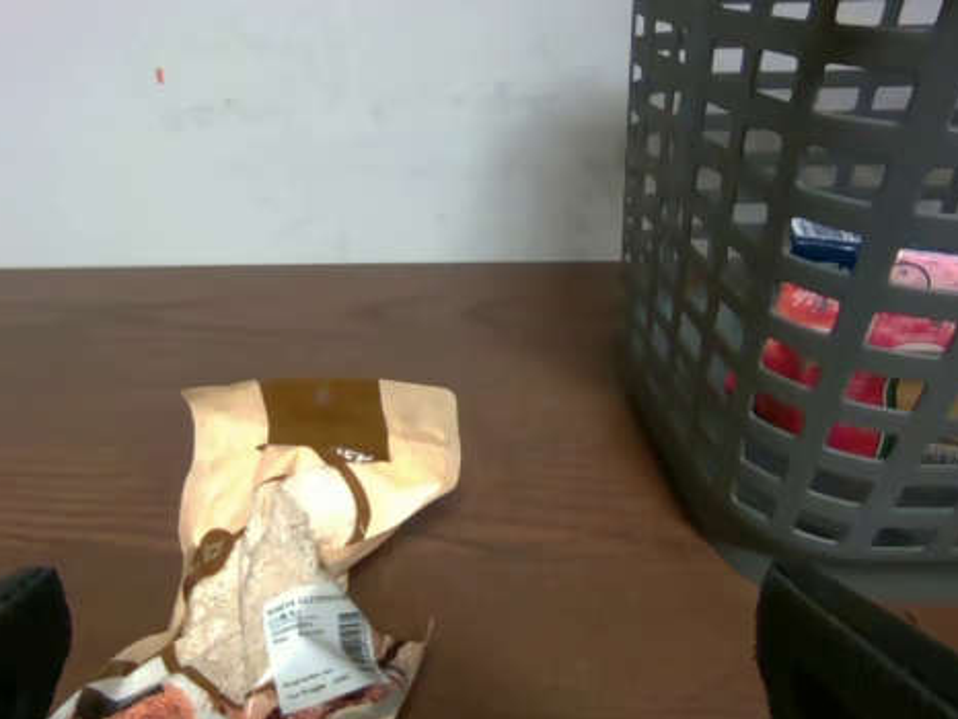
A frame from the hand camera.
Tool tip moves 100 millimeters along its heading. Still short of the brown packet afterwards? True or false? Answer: True.
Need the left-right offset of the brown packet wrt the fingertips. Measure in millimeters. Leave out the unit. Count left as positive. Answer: 28
